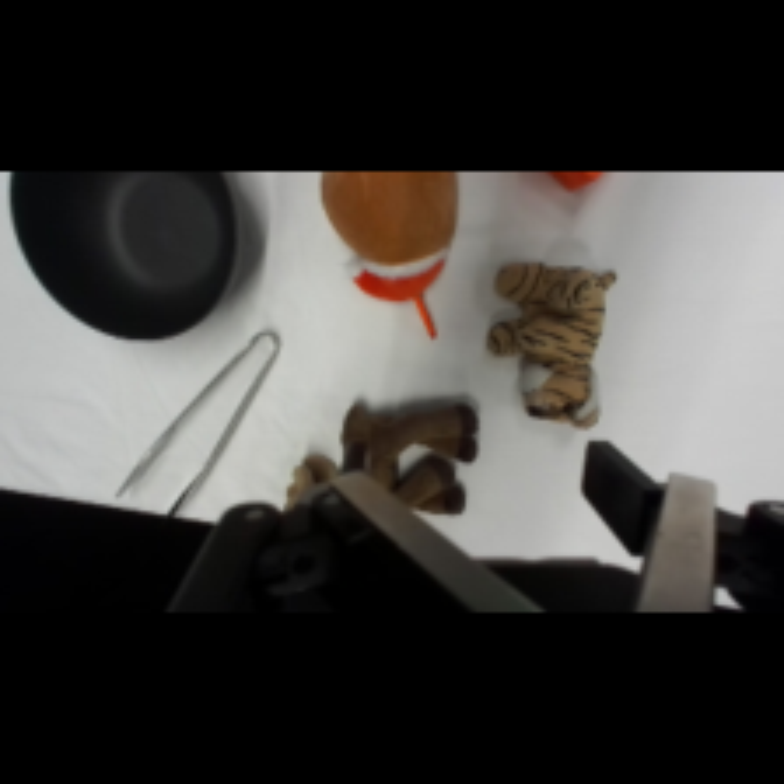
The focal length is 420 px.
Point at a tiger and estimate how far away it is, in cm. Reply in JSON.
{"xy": [551, 341], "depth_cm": 32.6}
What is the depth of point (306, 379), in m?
0.409
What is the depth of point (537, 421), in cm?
40.4
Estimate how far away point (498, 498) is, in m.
0.429
